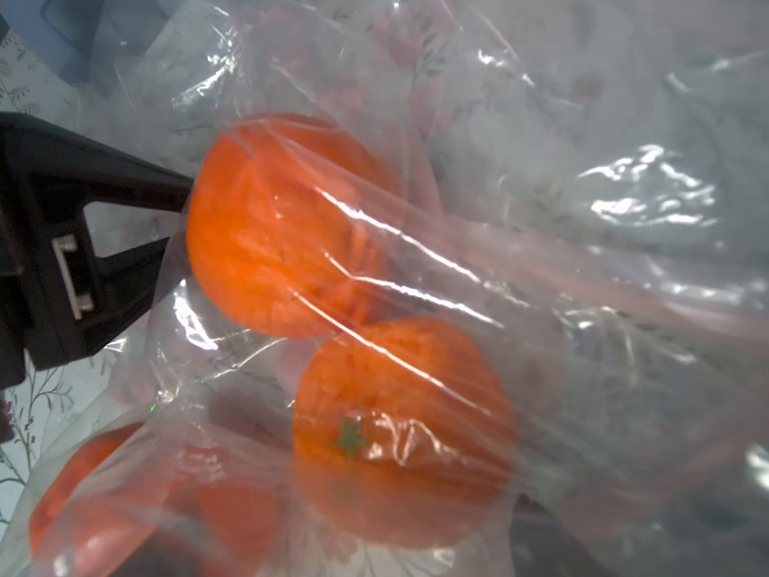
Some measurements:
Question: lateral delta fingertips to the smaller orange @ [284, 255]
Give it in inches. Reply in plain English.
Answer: The sideways correction needed to align the end effector with the smaller orange @ [284, 255] is 1.0in left.

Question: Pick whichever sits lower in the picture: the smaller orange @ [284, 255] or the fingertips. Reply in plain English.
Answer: The fingertips are lower in the picture.

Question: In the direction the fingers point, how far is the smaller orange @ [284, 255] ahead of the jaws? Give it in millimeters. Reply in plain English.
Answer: In the pointing direction, the distance still to close between the jaws and the smaller orange @ [284, 255] is 50mm.

